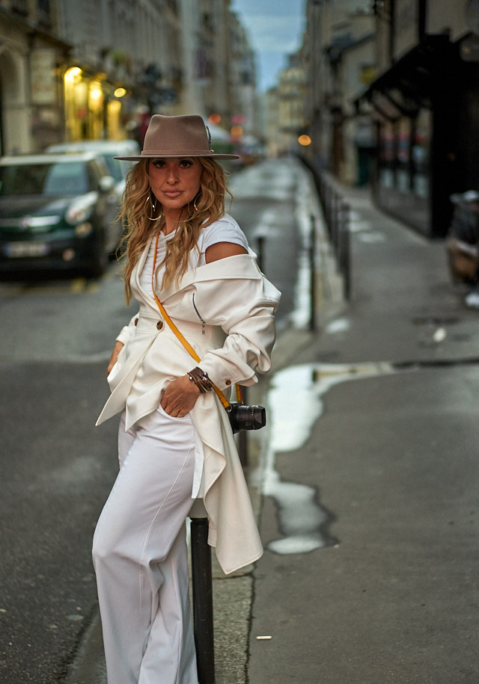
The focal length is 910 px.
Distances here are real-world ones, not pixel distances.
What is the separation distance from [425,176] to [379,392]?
39.4 ft

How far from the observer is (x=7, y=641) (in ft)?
11.2

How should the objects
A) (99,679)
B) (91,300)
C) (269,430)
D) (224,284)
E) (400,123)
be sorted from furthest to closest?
1. (400,123)
2. (91,300)
3. (269,430)
4. (99,679)
5. (224,284)

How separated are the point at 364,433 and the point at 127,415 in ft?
11.6

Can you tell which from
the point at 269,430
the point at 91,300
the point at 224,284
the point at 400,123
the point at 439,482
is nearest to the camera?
the point at 224,284

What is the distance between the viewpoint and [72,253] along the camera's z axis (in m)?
13.1

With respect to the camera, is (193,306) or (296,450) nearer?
(193,306)

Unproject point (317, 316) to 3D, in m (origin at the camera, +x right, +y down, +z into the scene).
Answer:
(0.92, -0.30, 10.70)

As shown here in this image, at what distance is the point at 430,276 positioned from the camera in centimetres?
1334

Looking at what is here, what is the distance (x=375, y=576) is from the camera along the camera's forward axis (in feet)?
12.6

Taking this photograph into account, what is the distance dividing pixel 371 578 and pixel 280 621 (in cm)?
52

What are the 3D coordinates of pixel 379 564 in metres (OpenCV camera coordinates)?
(0.61, 0.97, 3.95)

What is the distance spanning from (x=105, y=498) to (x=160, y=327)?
8.31 feet

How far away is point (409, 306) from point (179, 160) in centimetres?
862

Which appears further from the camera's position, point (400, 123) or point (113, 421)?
point (400, 123)

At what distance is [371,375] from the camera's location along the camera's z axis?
25.1 feet

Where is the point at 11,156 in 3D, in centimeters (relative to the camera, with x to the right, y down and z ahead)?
(-374, -305, 1488)

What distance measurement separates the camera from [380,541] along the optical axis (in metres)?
4.20

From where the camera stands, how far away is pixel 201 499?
2.70 metres

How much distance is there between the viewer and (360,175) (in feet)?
136

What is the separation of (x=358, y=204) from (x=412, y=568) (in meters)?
27.0

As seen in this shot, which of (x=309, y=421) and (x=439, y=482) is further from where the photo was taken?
(x=309, y=421)

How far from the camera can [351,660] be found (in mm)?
3156
